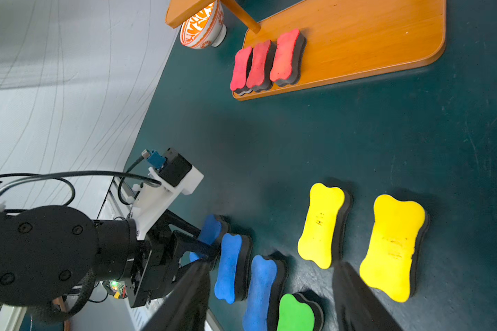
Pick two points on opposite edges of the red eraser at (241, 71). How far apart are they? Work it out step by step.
True size ≈ 7.2 cm
Edges: (240, 95), (242, 49)
Apparent size = √((242 - 240)² + (95 - 49)²) = 46 px
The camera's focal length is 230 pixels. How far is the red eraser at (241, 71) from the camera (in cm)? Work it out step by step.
Depth = focal length · true size / apparent size = 230 · 7.2 / 46 = 36.0 cm
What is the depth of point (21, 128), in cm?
52.9
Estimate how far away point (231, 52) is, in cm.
46.2
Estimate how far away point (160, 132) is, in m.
0.563
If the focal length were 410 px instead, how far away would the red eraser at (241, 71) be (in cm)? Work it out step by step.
Depth = focal length · true size / apparent size = 410 · 7.2 / 46 = 64.2 cm
